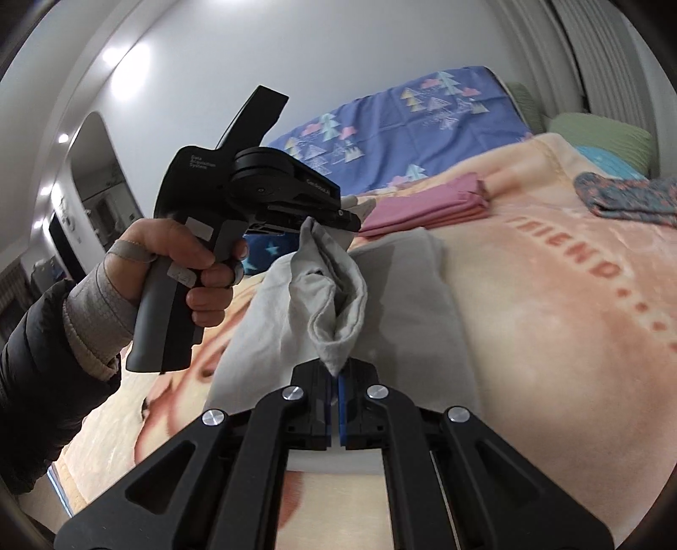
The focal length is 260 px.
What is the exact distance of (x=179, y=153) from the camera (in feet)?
0.37

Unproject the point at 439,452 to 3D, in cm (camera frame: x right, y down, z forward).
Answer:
(3.3, 5.6, 6.3)

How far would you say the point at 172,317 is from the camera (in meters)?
0.13

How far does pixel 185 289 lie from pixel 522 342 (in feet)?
0.73

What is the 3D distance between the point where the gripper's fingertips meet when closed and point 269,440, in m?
0.07

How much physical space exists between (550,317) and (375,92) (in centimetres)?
125.7

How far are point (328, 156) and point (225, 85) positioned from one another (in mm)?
850

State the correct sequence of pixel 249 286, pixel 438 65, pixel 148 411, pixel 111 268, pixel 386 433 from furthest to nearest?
1. pixel 438 65
2. pixel 249 286
3. pixel 148 411
4. pixel 111 268
5. pixel 386 433

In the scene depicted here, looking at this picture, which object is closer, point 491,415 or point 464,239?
point 491,415

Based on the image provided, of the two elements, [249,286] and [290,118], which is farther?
[290,118]

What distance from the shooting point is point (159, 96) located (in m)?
1.19

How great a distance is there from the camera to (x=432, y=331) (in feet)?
0.59

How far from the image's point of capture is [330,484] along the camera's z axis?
12.5 cm

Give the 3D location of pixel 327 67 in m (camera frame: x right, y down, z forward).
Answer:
(-0.040, -1.040, 1.002)

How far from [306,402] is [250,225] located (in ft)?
0.43

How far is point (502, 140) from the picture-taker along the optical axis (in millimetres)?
778

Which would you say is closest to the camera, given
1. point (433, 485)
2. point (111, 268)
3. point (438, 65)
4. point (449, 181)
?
point (433, 485)

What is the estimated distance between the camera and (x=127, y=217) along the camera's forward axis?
3221 mm

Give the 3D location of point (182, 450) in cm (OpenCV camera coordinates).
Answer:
(-4.3, 5.0, 5.2)

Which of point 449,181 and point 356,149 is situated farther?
point 356,149

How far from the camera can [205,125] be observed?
4.196ft

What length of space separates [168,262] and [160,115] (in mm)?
1953

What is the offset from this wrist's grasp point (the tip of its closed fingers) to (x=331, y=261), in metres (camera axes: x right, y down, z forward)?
(-0.003, -0.045, 0.033)

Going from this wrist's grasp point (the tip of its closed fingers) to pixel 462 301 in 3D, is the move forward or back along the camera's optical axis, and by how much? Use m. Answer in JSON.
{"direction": "forward", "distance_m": 0.077}

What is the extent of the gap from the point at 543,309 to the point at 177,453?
0.23m

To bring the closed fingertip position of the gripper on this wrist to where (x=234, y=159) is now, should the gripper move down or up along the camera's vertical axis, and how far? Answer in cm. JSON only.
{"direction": "up", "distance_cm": 10.4}

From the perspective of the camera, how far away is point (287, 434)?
0.220 ft
